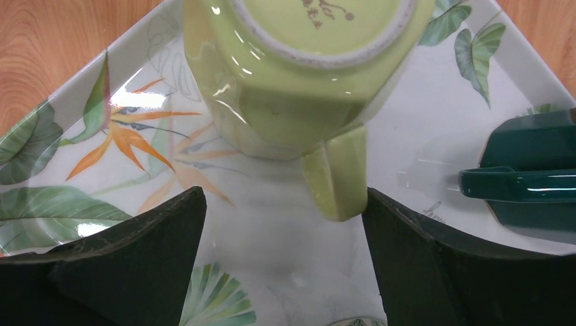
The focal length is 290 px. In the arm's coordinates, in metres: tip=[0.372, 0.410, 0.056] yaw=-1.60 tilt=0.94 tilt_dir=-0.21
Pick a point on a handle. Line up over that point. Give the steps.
Handle: at (335, 161)
Spot straight below the gripper: (265, 192)
Gap right in the picture ≈ 0.014 m
Gap up in the picture ≈ 0.016 m
Picture right, in the arm's axes = (cos(yaw), sin(yaw)) = (cos(-1.60), sin(-1.60)) = (-0.029, -1.000)
Picture up, in the arm's axes = (-sin(yaw), cos(yaw)) = (1.000, -0.029)
Move = gap right × picture right + gap up × picture up = 0.014 × (-0.029, -1.000) + 0.016 × (1.000, -0.029) = (0.016, -0.014) m
New position = tip + move = (0.372, 0.410) + (0.016, -0.014) = (0.388, 0.396) m
Length of the move = √(0.016² + (-0.014)²) = 0.021 m
Lined up already (within 0.02 m)? 0.021 ≥ 0.02, so no
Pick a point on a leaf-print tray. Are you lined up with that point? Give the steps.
Leaf-print tray: at (117, 144)
Spot straight below the gripper: (265, 192)
Gap right in the picture ≈ -0.084 m
Gap up in the picture ≈ 0.030 m
Picture right, in the arm's axes = (cos(yaw), sin(yaw)) = (cos(-1.60), sin(-1.60)) = (-0.029, -1.000)
Picture up, in the arm's axes = (-sin(yaw), cos(yaw)) = (1.000, -0.029)
Move = gap right × picture right + gap up × picture up = -0.084 × (-0.029, -1.000) + 0.030 × (1.000, -0.029) = (0.032, 0.083) m
New position = tip + move = (0.372, 0.410) + (0.032, 0.083) = (0.404, 0.493) m
Length of the move = √(0.032² + 0.083²) = 0.089 m
Lined up (within 0.02 m)? 0.089 ≥ 0.02, so no
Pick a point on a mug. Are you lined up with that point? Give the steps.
Mug: at (522, 179)
Spot straight below the gripper: (265, 192)
Gap right in the picture ≈ 0.118 m
Gap up in the picture ≈ 0.008 m
Picture right, in the arm's axes = (cos(yaw), sin(yaw)) = (cos(-1.60), sin(-1.60)) = (-0.029, -1.000)
Picture up, in the arm's axes = (-sin(yaw), cos(yaw)) = (1.000, -0.029)
Move = gap right × picture right + gap up × picture up = 0.118 × (-0.029, -1.000) + 0.008 × (1.000, -0.029) = (0.005, -0.118) m
New position = tip + move = (0.372, 0.410) + (0.005, -0.118) = (0.377, 0.292) m
Length of the move = √(0.005² + (-0.118)²) = 0.118 m
Lined up (within 0.02 m)? 0.118 ≥ 0.02, so no
